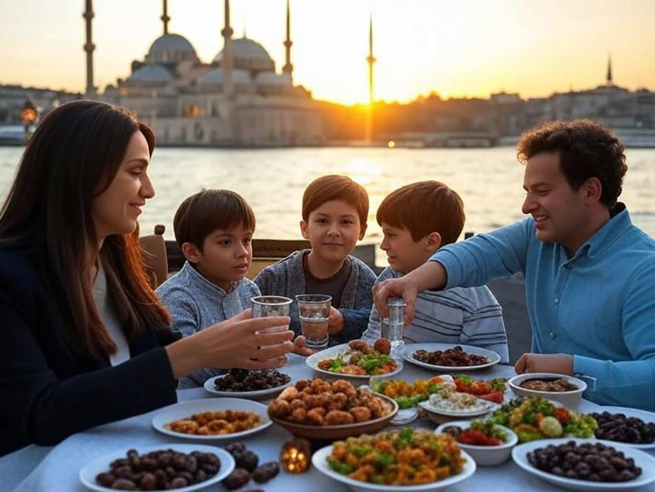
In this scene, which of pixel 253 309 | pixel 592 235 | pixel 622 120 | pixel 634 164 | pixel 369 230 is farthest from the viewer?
pixel 634 164

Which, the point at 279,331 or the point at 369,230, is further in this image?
the point at 369,230

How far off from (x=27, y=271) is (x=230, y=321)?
35 centimetres

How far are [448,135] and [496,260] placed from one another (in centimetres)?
6584

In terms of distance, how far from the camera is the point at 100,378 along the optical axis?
1.41m

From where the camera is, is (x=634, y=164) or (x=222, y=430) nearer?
(x=222, y=430)

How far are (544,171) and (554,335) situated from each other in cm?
37

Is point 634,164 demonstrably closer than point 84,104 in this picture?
No

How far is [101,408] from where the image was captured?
1404mm

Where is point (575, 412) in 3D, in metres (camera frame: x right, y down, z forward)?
(0.39, 0.26, 1.41)

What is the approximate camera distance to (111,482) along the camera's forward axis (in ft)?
3.85

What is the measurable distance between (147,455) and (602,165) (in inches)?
48.3

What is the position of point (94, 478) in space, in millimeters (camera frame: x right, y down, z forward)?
(-314, 312, 1203)

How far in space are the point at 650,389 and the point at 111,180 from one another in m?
1.07

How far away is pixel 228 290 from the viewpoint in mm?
2424

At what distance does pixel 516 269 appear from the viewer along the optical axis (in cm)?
227

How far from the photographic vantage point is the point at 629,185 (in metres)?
39.2

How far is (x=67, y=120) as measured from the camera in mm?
1598

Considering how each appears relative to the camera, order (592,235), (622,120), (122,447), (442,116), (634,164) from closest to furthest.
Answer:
(122,447), (592,235), (622,120), (634,164), (442,116)

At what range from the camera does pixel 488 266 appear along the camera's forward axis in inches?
86.8

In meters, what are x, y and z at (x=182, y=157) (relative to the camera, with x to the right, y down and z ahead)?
(-11.35, -6.87, 69.85)

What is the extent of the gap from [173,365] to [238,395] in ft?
0.76

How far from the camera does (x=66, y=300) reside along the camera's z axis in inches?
60.8
